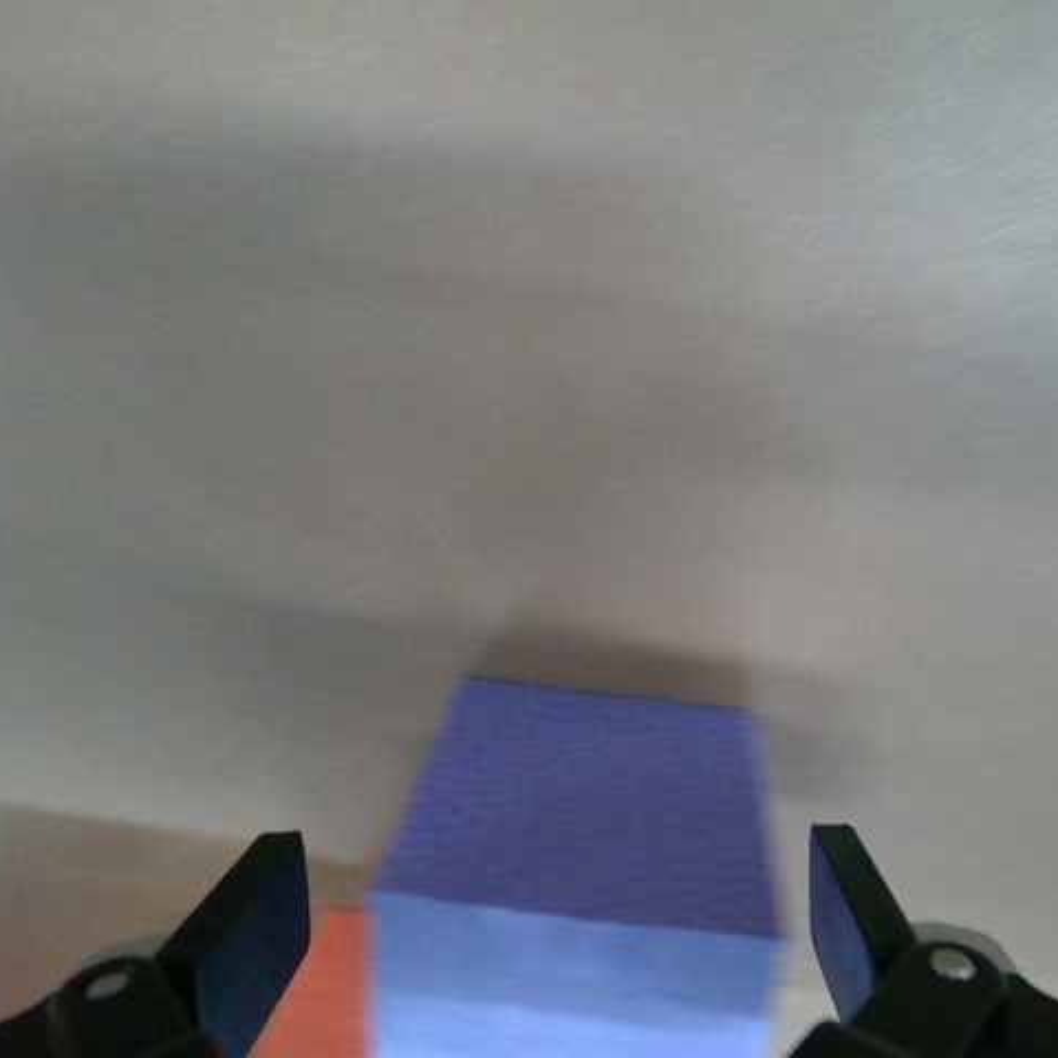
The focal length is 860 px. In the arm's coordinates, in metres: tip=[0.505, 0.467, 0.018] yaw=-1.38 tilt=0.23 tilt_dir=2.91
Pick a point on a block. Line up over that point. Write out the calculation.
Block: pixel (574, 902)
Where the gripper would land: (572, 783)
Offset right in the picture ≈ 0.009 m
Offset up in the picture ≈ 0.024 m, ignoring height (the point only appears below the landing spot because of the viewpoint)
Picture right, in the arm's axes = (cos(yaw), sin(yaw)) = (cos(-1.38), sin(-1.38)) = (0.190, -0.982)
Picture up, in the arm's axes = (-sin(yaw), cos(yaw)) = (0.982, 0.190)
Move = offset right × picture right + offset up × picture up = 0.009 × (0.190, -0.982) + 0.024 × (0.982, 0.190) = (0.025, -0.004) m
New position = tip + move = (0.505, 0.467) + (0.025, -0.004) = (0.530, 0.463) m
Distance to move = √(0.025² + (-0.004)²) = 0.025 m
Lined up already (within 0.02 m)? 0.025 ≥ 0.02, so no
